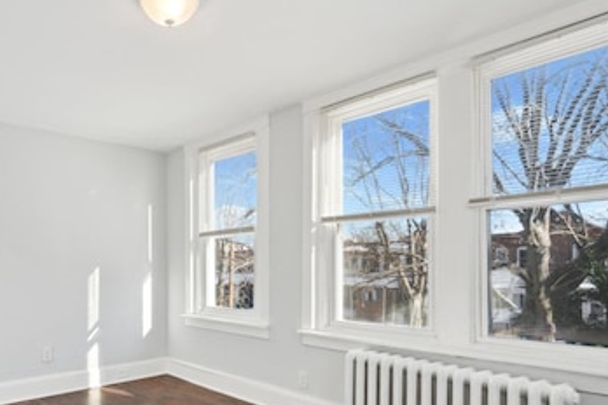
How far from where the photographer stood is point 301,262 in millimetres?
3627

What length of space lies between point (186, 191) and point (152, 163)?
542 millimetres

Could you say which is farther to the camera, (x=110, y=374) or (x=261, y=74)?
(x=110, y=374)

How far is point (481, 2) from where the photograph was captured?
2.63 meters

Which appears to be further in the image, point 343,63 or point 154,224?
point 154,224

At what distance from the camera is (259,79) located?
10.9ft

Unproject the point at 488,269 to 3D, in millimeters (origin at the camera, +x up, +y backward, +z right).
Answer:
(-408, -2859, 1014)

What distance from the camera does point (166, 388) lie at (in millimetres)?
4042

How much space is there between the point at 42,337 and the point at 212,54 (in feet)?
9.34

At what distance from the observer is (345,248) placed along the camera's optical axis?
355 cm

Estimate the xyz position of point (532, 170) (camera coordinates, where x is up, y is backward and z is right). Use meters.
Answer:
(0.14, -2.79, 1.17)

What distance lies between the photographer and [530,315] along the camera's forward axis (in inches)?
107

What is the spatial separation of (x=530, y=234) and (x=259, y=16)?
6.08ft

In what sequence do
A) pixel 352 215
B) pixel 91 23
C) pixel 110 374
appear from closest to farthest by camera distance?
pixel 91 23 < pixel 352 215 < pixel 110 374

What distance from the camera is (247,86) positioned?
3.42 meters

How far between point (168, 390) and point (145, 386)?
26cm

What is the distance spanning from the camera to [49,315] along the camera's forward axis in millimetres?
3738

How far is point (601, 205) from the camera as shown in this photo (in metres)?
2.60

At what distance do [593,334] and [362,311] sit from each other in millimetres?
1322

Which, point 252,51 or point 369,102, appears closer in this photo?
point 252,51

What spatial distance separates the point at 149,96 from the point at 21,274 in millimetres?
1930

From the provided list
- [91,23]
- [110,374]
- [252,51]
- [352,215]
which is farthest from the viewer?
[110,374]

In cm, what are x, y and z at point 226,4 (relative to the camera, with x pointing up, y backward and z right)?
(96, -239, -41)
